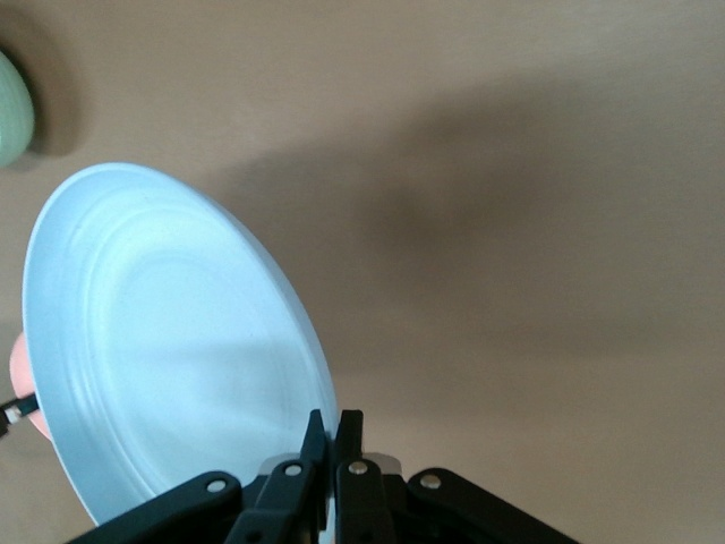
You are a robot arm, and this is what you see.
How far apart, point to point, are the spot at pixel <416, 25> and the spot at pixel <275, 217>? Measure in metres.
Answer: 0.185 m.
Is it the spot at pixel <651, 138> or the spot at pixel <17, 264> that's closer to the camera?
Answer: The spot at pixel <651, 138>.
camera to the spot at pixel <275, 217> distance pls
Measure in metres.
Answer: 0.379 m.
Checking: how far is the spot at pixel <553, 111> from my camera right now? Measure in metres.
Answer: 0.273 m.
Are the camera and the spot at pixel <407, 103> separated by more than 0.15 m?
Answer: Yes.
